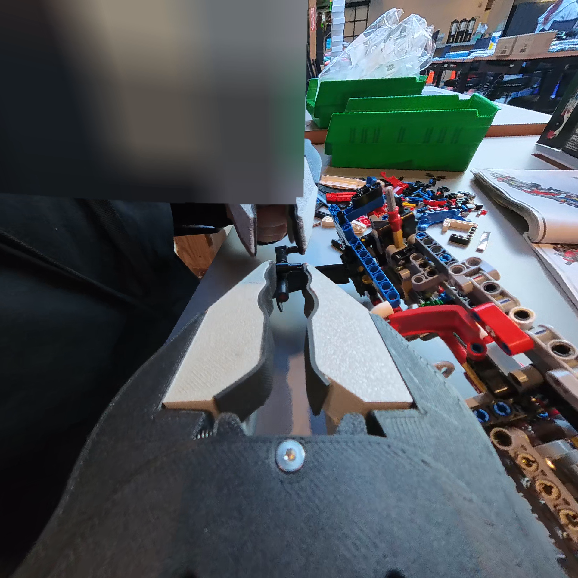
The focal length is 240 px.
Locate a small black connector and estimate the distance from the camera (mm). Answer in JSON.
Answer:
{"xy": [284, 281], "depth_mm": 140}

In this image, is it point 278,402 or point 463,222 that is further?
point 463,222

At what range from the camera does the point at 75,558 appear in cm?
3.8

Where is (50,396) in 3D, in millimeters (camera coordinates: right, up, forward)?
(-151, -68, 153)

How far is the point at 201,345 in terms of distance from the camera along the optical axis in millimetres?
80

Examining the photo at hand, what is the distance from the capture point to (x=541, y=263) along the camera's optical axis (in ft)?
0.888

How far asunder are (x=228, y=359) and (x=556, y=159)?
0.763 metres

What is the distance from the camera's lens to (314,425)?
166 millimetres

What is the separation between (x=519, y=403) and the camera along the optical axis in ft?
0.335

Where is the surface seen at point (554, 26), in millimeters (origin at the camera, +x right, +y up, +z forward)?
(3358, 3320, 3066)

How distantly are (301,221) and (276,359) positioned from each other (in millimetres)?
115

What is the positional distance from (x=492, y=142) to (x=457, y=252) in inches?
21.25

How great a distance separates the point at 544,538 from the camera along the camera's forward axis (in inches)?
3.93

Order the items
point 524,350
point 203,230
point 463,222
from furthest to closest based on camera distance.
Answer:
1. point 203,230
2. point 463,222
3. point 524,350

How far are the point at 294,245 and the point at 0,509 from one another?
0.316 meters

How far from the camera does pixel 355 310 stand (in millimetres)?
97

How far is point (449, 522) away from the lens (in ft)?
0.136

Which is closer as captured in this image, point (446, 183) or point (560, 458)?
point (560, 458)
